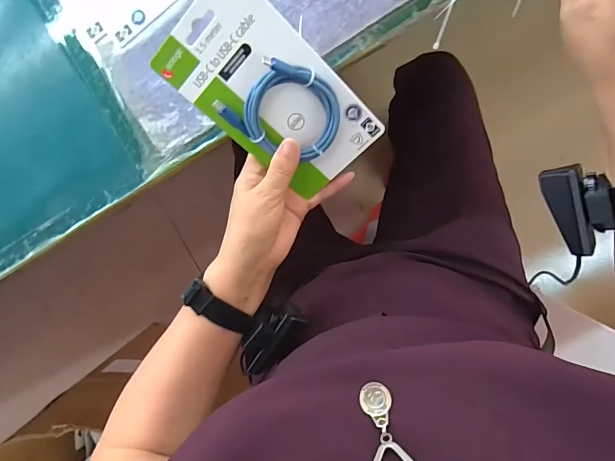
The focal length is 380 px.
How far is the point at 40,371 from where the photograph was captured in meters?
1.585

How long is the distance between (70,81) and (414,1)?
326 mm

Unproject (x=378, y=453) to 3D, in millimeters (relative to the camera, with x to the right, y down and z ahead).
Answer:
(36, 115, 202)

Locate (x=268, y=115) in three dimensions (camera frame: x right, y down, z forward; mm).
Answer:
(-34, -98, 324)

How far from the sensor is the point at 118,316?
1.643 m

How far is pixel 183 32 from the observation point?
28.9 cm

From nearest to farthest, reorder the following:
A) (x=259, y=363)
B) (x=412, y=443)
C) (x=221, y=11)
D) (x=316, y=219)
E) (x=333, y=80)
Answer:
1. (x=412, y=443)
2. (x=221, y=11)
3. (x=333, y=80)
4. (x=259, y=363)
5. (x=316, y=219)

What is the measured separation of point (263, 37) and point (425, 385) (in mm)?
271

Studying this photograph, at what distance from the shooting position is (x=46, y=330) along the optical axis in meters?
1.496

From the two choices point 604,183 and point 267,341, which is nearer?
point 604,183

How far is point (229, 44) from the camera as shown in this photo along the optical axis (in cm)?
29.5

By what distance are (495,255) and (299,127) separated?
34.3 centimetres

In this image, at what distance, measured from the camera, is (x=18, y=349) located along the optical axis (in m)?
1.471

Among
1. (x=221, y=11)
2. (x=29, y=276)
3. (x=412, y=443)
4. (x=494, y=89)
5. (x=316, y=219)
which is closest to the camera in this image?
(x=412, y=443)

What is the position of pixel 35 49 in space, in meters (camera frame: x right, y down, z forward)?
(-0.265, -0.176, 0.363)

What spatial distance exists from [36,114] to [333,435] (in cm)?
39.7

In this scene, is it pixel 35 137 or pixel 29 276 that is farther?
pixel 29 276

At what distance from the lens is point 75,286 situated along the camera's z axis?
145.9cm

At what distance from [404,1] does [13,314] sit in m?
1.619

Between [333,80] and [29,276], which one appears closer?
[333,80]

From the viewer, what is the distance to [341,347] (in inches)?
11.74

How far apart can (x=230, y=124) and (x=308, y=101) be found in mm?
69

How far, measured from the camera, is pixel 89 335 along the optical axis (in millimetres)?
1614
